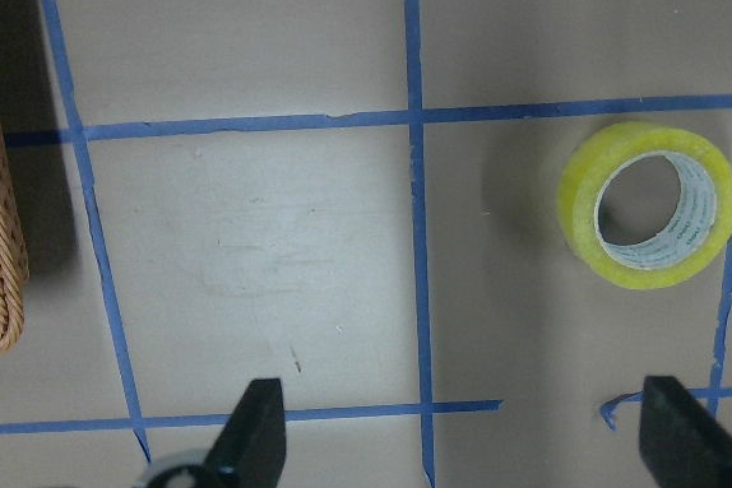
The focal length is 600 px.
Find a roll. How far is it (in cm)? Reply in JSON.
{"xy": [695, 235], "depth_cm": 41.6}
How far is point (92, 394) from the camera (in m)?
0.481
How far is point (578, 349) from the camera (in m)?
0.482
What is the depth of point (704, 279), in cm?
46.8
